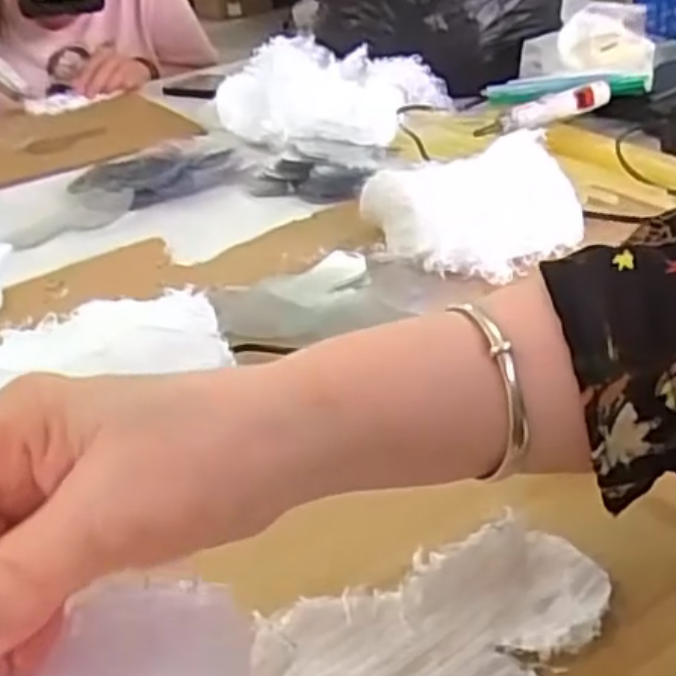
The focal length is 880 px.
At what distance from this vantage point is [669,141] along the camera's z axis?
739mm

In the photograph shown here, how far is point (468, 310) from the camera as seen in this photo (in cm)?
29.3

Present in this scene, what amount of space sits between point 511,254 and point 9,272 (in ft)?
1.425

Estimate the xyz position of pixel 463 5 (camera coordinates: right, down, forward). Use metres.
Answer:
(0.142, -0.374, 0.989)

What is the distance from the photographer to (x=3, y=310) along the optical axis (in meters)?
0.659

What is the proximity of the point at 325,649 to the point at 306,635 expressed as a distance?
0.011 metres

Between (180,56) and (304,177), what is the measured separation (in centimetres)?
83.7

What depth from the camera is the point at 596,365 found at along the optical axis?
28.1 cm

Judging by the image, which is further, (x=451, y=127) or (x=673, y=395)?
(x=451, y=127)

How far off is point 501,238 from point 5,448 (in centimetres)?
44.4

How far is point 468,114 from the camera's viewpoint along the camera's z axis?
0.986 metres

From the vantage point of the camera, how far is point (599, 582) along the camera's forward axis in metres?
0.336

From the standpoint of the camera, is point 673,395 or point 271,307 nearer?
point 673,395

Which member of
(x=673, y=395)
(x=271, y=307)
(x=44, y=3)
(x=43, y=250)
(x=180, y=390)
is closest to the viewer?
(x=180, y=390)

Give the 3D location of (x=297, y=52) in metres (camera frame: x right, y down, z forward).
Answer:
(-0.048, -0.339, 1.051)

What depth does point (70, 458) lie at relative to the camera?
0.777ft

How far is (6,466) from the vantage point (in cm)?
24.0

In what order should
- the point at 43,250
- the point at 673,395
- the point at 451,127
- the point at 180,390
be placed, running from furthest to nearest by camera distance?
the point at 451,127 > the point at 43,250 > the point at 673,395 > the point at 180,390

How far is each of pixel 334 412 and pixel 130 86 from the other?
1188mm

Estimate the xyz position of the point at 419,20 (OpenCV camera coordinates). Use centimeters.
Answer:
(9.3, -36.2, 100.4)

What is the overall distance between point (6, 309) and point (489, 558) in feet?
1.480

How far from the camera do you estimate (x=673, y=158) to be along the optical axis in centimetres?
72.0

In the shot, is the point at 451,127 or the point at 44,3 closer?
the point at 451,127
